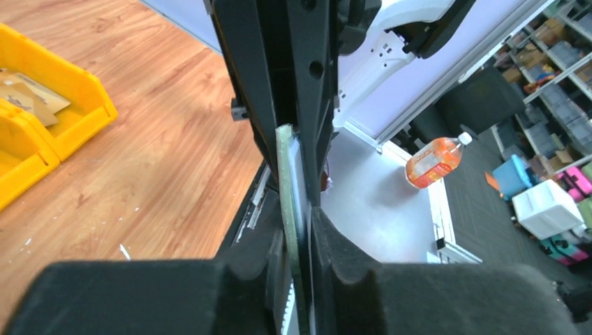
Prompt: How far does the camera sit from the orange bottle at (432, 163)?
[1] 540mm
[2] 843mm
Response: [2]

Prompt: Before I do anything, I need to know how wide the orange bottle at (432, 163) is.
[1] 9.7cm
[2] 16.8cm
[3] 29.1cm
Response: [1]

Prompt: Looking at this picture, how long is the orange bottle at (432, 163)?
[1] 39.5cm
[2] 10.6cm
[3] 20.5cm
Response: [3]

